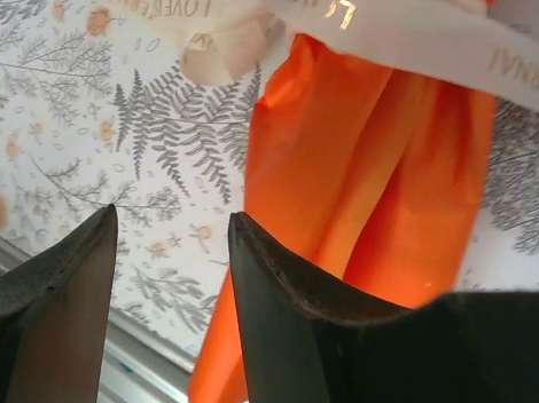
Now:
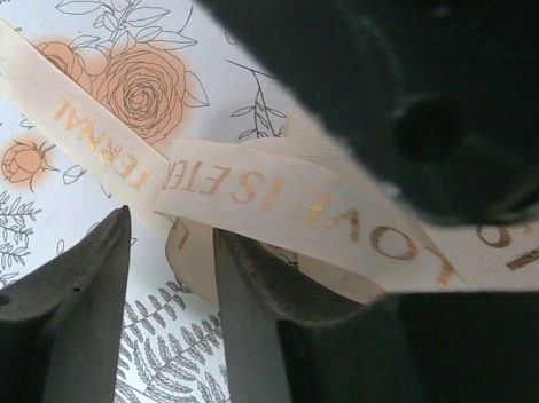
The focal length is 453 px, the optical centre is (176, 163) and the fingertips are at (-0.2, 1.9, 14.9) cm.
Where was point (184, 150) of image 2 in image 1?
out of view
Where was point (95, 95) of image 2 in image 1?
out of view
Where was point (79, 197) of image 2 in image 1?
[126, 30]
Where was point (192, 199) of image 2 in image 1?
[170, 19]
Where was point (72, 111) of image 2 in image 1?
out of view
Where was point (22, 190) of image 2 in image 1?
[100, 37]
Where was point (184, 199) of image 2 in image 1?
[167, 20]
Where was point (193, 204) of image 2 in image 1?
[171, 21]
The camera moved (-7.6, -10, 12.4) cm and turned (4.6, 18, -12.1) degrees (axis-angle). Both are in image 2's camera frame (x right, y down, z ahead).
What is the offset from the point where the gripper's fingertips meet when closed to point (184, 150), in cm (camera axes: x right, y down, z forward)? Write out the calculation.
Same point in image 1: out of view, so can't triangulate
Depth ~ 16.4 cm
Right of the camera = (x - centre x) * depth / focal length = (184 - 176) * 16.4 / 453 = 0.3 cm
Down from the camera = (y - centre y) * depth / focal length = (150 - 163) * 16.4 / 453 = -0.5 cm
Offset = (right, down, depth) - fingertips = (0.3, -0.5, 16.4) - (-0.2, 1.9, 14.9) = (0.5, -2.4, 1.5) cm
Is that point where the fingertips would close? no
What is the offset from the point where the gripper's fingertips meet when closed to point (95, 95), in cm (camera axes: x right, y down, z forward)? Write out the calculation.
Same point in image 1: out of view, so can't triangulate
Depth ~ 18.2 cm
Right of the camera = (x - centre x) * depth / focal length = (95 - 176) * 18.2 / 453 = -3.3 cm
Down from the camera = (y - centre y) * depth / focal length = (95 - 163) * 18.2 / 453 = -2.7 cm
Offset = (right, down, depth) - fingertips = (-3.3, -2.7, 18.2) - (-0.2, 1.9, 14.9) = (-3.1, -4.6, 3.3) cm
Is that point where the fingertips would close? no
